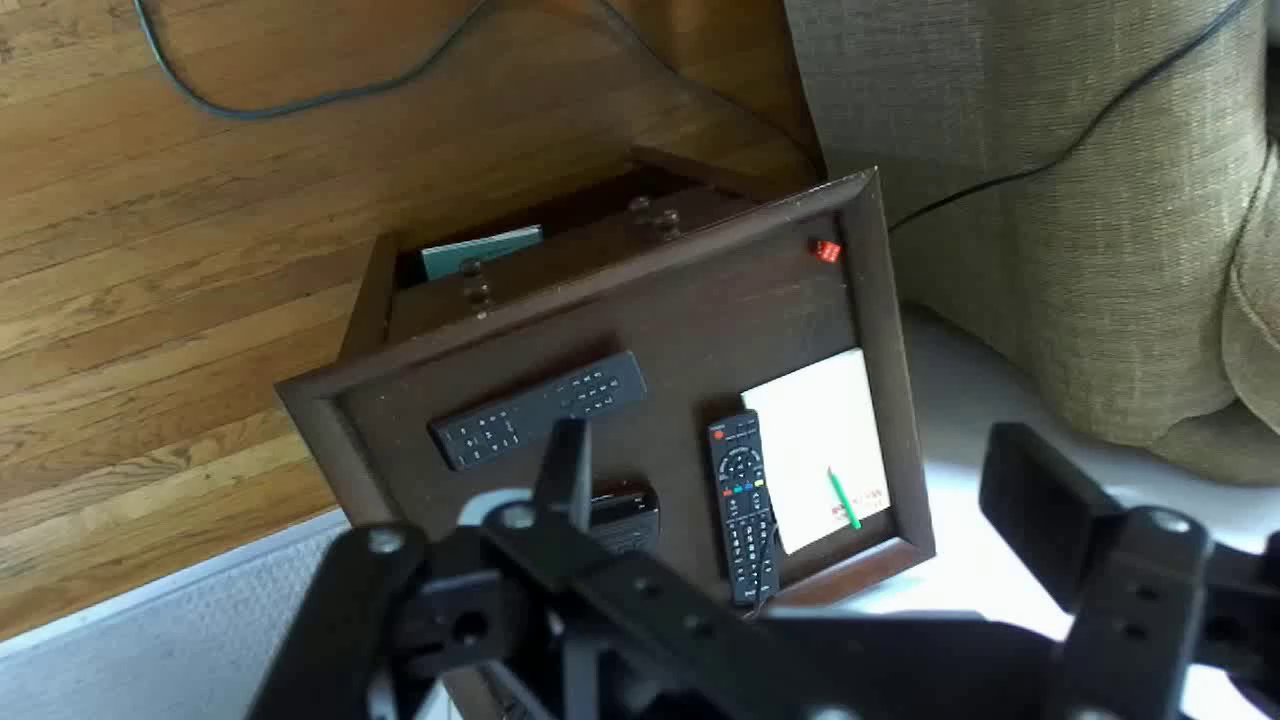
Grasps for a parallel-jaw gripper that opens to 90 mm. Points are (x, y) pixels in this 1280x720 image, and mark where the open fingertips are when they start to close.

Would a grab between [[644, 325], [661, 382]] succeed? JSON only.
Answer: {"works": false, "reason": "misses"}

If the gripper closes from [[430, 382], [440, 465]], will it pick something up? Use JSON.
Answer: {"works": false, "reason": "slips"}

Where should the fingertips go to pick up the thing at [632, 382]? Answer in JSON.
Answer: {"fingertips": [[525, 375], [549, 430]]}

